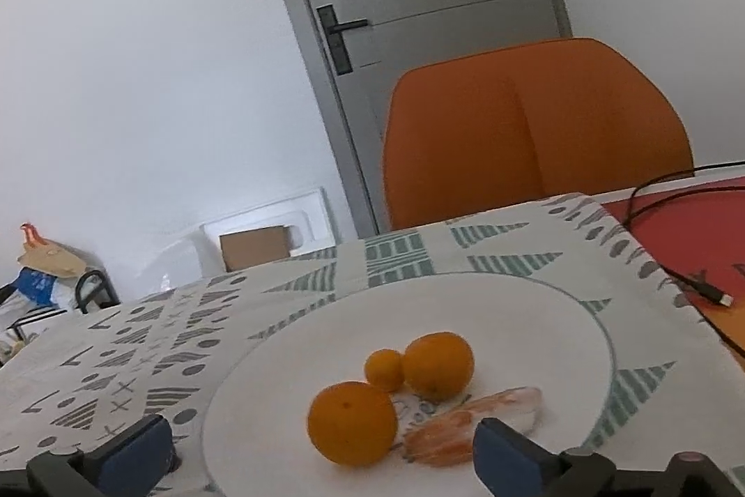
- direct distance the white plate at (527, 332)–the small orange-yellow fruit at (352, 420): 4.4in
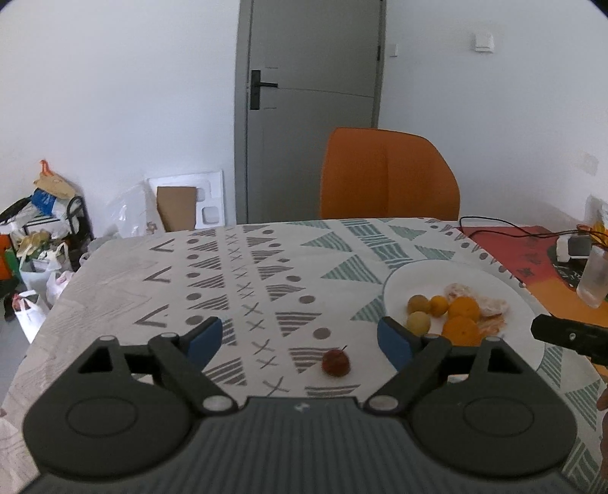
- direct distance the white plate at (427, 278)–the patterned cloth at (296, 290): 6.6in
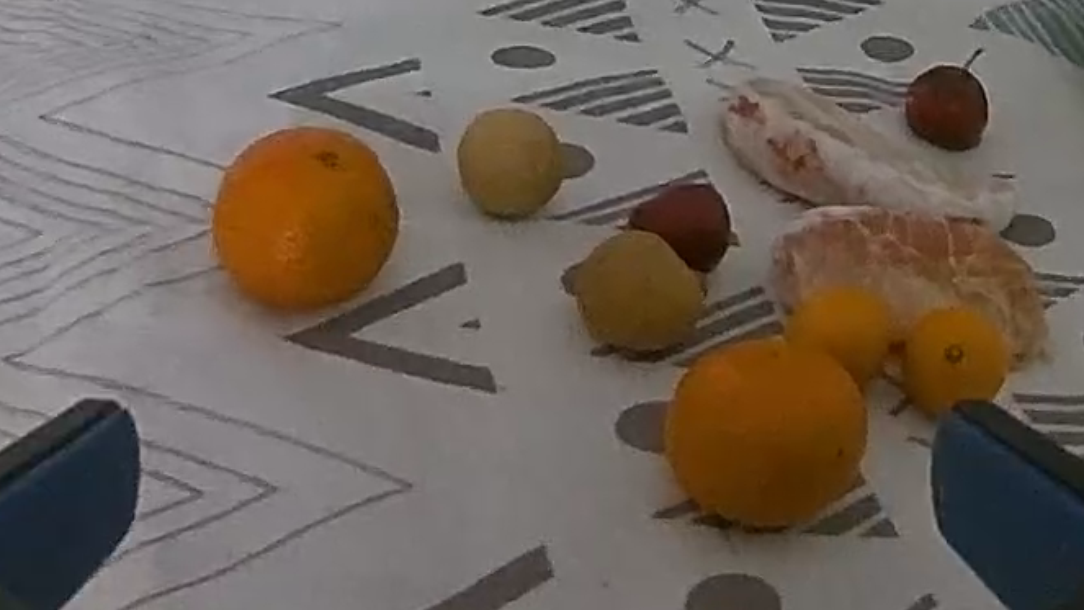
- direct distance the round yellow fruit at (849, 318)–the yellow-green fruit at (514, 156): 3.6in
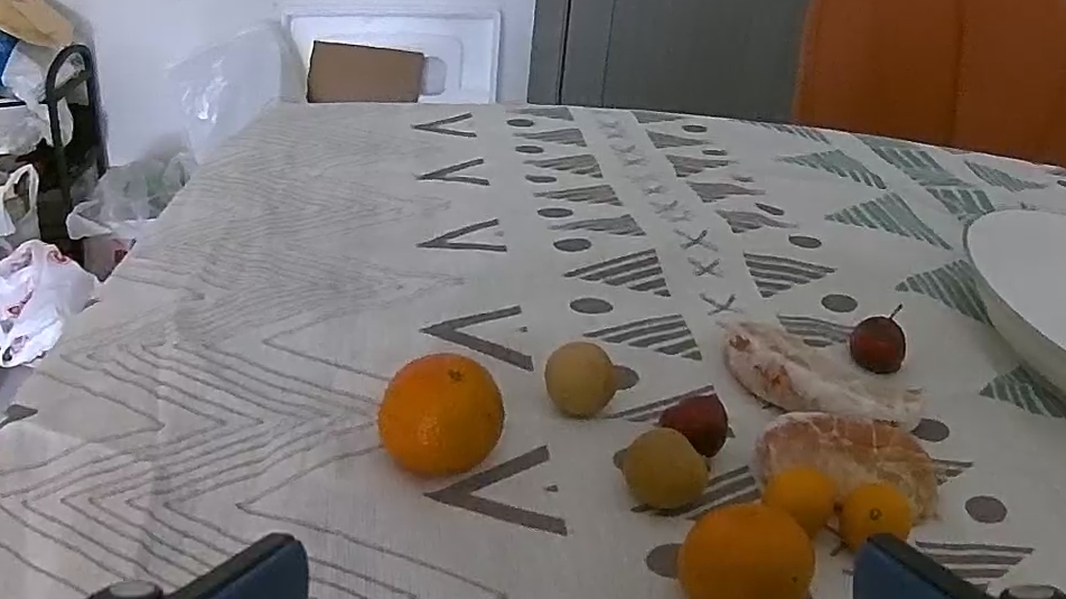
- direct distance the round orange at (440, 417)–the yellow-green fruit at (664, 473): 2.9in
